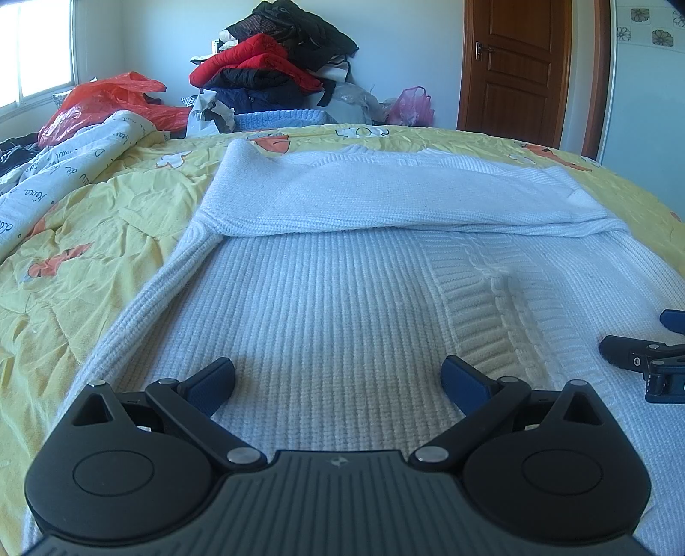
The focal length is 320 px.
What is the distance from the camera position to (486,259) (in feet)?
0.725

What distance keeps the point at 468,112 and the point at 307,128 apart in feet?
6.298

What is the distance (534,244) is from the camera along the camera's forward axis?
0.789 feet

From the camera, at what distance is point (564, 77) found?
5.295ft

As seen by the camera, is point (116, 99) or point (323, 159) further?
point (116, 99)

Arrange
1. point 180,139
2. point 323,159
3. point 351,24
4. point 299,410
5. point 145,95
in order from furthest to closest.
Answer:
point 351,24 → point 145,95 → point 180,139 → point 323,159 → point 299,410

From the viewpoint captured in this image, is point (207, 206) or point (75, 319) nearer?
point (75, 319)

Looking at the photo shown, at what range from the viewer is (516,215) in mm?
239

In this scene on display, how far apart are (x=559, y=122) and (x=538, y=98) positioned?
27.7cm

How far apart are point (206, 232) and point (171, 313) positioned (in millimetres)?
68

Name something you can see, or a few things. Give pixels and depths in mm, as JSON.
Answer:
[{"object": "bed", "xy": [86, 240], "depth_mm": 259}, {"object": "white knit sweater", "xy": [343, 300], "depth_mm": 184}, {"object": "orange plastic bag", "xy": [111, 99], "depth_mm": 624}]

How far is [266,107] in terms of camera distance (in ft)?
4.387

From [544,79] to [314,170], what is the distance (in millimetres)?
2529

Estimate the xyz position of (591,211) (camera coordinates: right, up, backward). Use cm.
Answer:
(26.8, 7.8, -25.7)

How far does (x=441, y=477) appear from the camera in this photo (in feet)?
0.172

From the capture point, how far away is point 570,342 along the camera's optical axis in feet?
0.497

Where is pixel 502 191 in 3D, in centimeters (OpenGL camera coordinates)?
(16.9, 9.7, -29.2)

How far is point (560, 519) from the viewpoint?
1.35 inches
